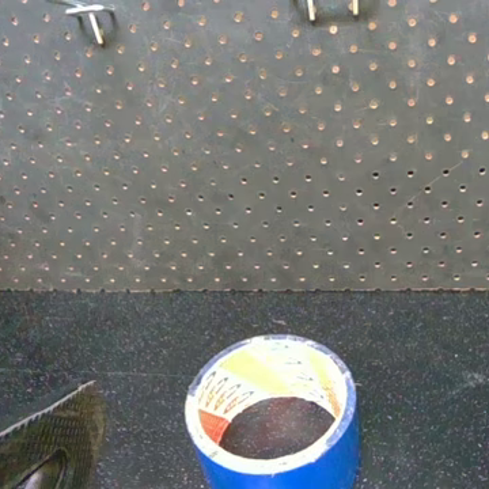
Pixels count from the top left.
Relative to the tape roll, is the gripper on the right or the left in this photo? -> right
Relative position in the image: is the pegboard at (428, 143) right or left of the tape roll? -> right
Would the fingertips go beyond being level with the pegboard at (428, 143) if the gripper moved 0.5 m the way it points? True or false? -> true
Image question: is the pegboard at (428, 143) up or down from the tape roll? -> up
